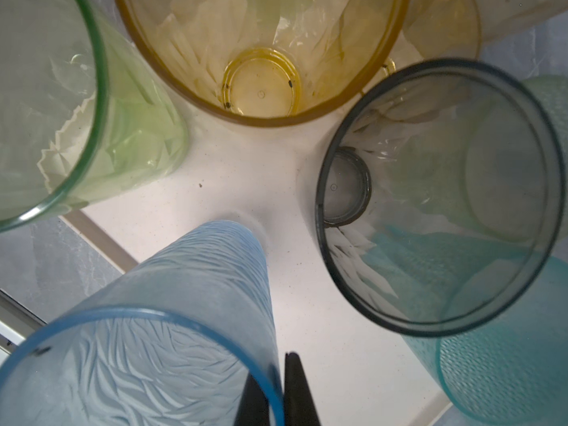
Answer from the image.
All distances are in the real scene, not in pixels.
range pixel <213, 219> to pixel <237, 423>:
6.5 in.
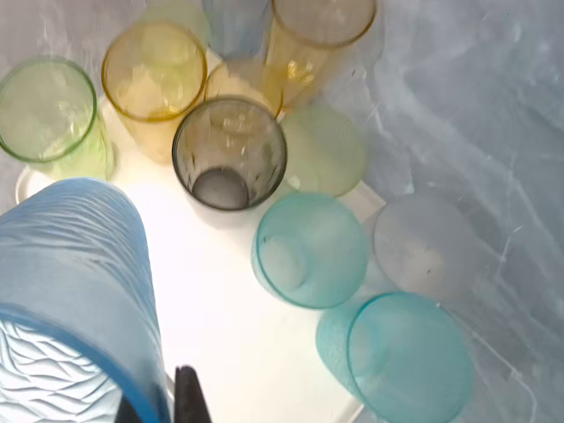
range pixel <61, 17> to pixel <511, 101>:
20.9 in.
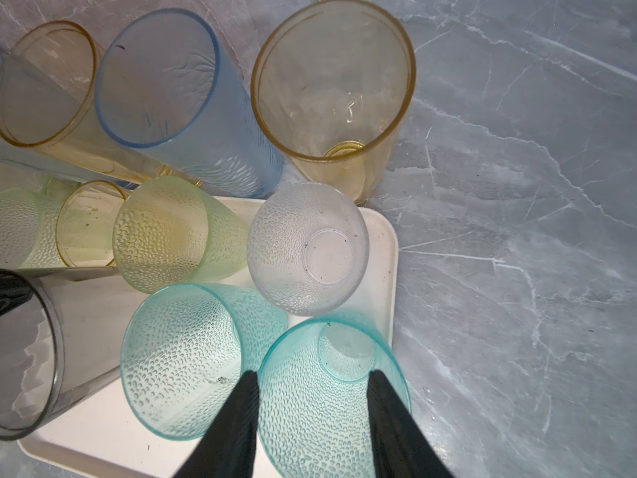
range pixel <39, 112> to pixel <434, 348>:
13.8 in.
